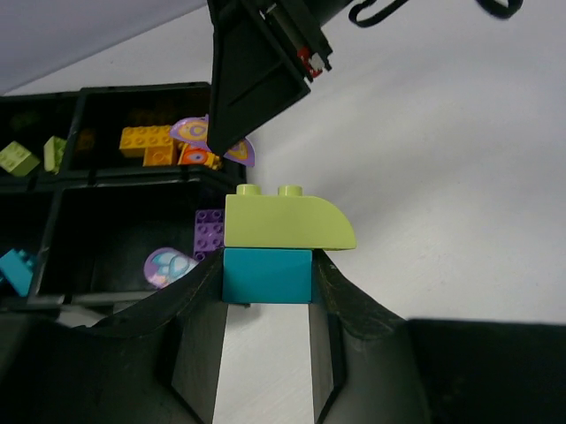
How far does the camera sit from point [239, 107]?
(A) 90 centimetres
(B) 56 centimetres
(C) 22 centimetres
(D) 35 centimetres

C

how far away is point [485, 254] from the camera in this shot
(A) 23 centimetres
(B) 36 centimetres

B

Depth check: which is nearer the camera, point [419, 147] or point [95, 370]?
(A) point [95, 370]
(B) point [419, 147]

A

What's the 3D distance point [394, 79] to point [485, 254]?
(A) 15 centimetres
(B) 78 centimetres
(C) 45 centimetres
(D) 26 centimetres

D

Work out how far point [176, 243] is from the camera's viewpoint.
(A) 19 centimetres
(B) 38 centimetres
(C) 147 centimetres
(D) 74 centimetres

B

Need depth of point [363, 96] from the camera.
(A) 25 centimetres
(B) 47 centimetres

B

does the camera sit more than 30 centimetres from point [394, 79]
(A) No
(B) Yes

B

